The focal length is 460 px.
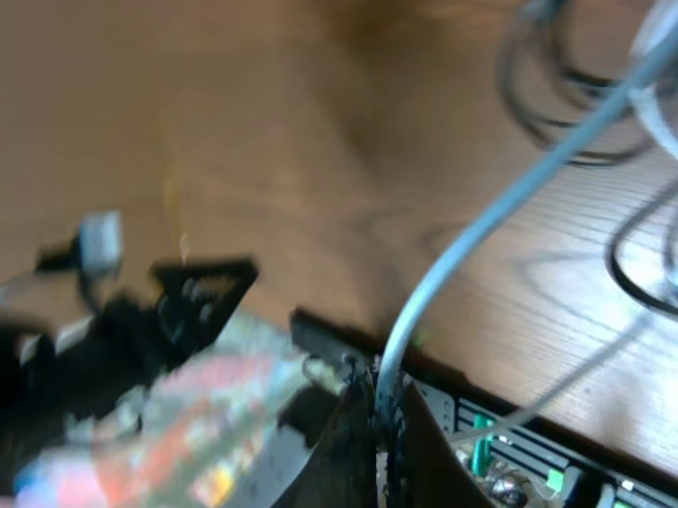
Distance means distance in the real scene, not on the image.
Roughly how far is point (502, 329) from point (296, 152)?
0.342m

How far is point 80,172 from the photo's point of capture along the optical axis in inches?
32.32

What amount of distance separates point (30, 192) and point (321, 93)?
0.537 metres

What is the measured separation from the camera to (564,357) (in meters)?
0.430

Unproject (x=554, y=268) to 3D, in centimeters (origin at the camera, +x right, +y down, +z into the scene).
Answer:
(19.8, 1.3, 41.0)

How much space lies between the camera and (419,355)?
573 mm

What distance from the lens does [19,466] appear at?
285mm

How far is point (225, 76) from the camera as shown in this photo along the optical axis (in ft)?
2.212

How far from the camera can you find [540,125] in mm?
378

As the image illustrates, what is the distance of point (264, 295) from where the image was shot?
31.41 inches

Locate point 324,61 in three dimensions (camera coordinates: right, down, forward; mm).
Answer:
(-16, -220, 529)

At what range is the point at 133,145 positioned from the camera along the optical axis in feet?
2.835

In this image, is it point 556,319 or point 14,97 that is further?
point 14,97

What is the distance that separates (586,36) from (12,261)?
0.867 meters

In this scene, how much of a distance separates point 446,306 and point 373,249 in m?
0.115

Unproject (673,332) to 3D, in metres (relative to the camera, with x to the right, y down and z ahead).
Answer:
(0.271, 0.064, 0.353)

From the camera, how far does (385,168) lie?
0.515 meters

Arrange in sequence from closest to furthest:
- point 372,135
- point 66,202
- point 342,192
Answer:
point 372,135, point 342,192, point 66,202

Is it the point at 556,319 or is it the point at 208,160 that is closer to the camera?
the point at 556,319

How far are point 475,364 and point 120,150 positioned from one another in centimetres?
71.3

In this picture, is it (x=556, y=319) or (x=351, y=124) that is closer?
(x=556, y=319)

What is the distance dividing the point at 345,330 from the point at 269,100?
1.094 ft

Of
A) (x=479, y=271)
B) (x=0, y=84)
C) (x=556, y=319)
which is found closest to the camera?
(x=556, y=319)
